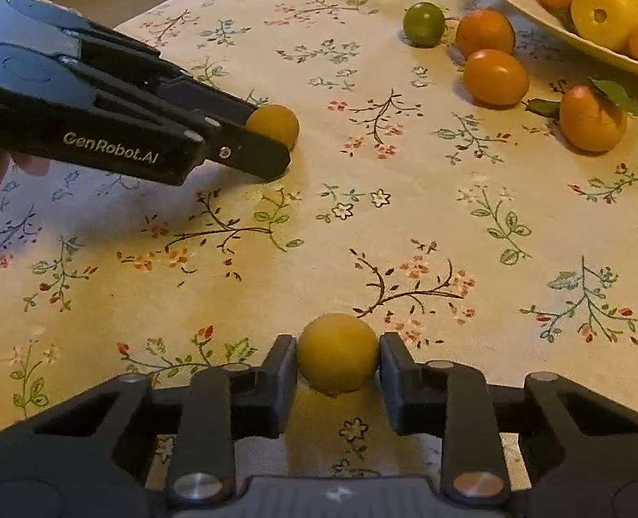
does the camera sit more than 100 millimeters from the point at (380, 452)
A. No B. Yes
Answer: B
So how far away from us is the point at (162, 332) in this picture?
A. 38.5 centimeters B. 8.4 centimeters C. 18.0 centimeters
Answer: C
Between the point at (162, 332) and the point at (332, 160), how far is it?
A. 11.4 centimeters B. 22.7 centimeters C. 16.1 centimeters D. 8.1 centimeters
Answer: A
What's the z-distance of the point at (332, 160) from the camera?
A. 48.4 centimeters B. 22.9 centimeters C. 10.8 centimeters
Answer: B
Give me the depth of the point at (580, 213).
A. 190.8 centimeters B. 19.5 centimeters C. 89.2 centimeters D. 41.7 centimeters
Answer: B
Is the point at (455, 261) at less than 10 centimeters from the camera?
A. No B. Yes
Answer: A
